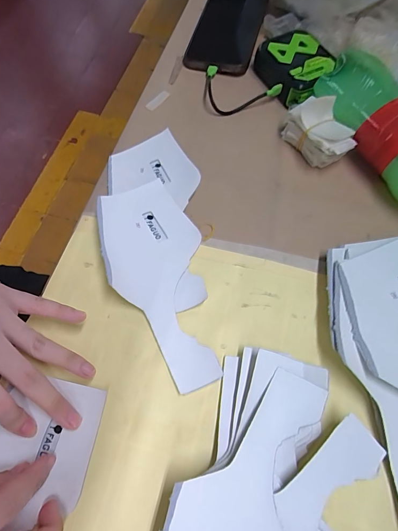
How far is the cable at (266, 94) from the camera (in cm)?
35.6
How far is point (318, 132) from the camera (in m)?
0.29
